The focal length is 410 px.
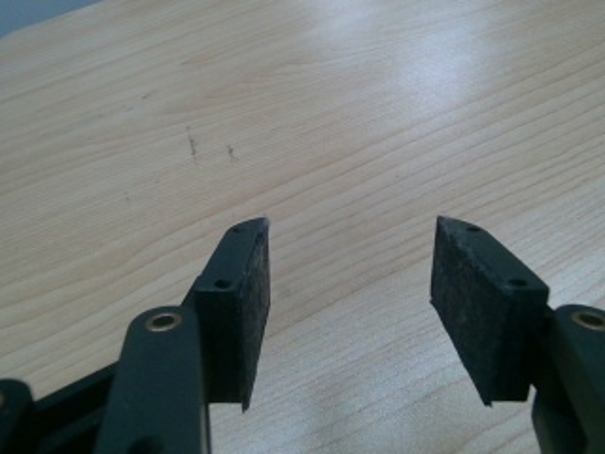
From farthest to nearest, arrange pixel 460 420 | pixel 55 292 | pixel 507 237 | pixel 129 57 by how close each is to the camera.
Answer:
pixel 129 57
pixel 55 292
pixel 507 237
pixel 460 420

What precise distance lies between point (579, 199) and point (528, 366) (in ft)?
0.45

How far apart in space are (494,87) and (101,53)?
0.31 m

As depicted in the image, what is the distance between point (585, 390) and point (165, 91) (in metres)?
0.30

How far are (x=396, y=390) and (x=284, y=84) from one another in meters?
0.20

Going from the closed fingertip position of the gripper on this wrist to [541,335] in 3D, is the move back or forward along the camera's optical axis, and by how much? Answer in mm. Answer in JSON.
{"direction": "back", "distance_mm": 42}

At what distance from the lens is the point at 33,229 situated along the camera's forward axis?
0.23 m

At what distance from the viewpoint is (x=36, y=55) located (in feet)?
1.20

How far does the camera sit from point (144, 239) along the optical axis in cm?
21.1

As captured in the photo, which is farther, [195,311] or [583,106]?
[583,106]

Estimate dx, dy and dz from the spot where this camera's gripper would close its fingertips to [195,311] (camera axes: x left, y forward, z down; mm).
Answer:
(31, -40, 7)

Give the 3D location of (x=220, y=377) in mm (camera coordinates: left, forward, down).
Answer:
(15, 78, 28)

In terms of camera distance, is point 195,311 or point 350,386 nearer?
point 195,311

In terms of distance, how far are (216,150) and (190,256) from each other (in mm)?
74

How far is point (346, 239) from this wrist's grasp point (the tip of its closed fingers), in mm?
76

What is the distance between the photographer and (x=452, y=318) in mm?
95

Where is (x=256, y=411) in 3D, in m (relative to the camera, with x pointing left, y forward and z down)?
(0.017, 0.150, 0.067)

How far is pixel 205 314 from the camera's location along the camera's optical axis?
0.07 metres

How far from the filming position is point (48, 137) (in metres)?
0.28

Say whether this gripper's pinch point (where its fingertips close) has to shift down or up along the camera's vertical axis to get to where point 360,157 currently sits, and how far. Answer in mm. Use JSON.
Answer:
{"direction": "up", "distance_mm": 44}

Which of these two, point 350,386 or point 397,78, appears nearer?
point 350,386

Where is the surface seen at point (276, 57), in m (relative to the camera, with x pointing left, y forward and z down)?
(0.018, 0.294, -0.121)

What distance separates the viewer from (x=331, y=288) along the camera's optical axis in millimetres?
175

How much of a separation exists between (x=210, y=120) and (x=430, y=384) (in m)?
0.20

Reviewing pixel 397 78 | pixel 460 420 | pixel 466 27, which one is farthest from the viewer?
pixel 466 27

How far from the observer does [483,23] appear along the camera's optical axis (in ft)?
0.90

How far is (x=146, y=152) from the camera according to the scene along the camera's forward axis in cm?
25.5
